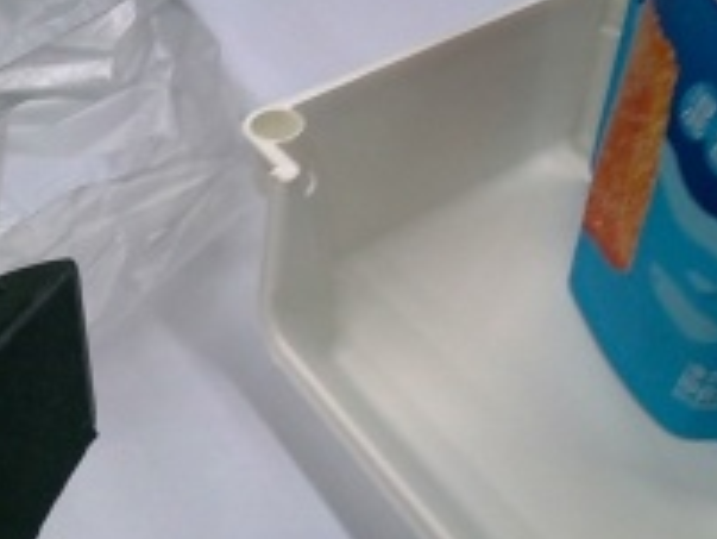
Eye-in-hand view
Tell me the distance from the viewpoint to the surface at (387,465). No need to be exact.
0.22 metres

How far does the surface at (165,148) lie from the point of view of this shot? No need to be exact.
0.25 metres

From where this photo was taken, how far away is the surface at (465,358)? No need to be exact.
0.28 metres

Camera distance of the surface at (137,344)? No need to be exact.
0.28 metres

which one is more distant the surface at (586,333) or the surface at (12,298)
the surface at (586,333)

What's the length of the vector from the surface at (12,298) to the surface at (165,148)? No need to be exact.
0.18 metres

